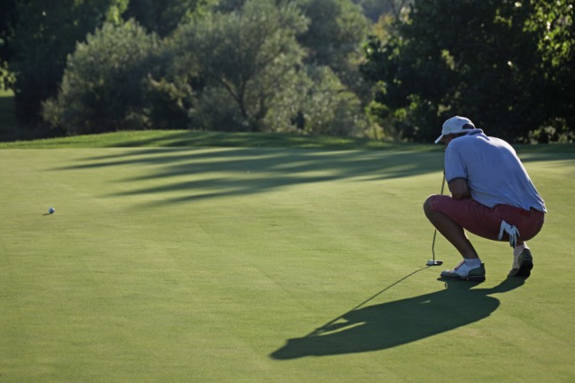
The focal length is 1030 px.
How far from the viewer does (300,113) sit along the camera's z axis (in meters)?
58.7

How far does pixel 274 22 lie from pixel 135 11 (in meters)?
23.6

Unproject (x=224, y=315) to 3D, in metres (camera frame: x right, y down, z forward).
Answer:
(-0.48, 0.95, 7.89)

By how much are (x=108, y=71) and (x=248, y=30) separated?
8.36 metres

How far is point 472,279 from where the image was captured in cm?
946

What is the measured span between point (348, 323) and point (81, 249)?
4.22 metres

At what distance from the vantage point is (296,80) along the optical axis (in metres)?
57.7

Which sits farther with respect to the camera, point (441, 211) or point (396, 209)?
point (396, 209)

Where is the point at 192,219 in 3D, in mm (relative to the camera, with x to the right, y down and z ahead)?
(-1198, 359, 13034)

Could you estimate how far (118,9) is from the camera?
234 feet

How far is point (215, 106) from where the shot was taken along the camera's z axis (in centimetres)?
5373

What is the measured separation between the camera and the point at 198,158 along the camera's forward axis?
2164 cm

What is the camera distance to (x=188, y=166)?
19723 millimetres

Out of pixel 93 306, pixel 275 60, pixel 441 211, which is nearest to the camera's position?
pixel 93 306

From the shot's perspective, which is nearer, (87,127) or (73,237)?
(73,237)

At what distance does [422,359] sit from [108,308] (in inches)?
106

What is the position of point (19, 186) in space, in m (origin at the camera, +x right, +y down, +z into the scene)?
(-4.31, -0.07, 16.56)

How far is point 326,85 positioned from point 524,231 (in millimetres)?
56762

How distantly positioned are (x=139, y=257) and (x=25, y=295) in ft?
6.52

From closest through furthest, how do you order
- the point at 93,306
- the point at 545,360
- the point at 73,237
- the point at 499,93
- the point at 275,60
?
1. the point at 545,360
2. the point at 93,306
3. the point at 73,237
4. the point at 499,93
5. the point at 275,60

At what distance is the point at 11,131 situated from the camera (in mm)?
62377

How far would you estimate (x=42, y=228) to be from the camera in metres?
12.3

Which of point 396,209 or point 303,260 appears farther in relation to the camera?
point 396,209
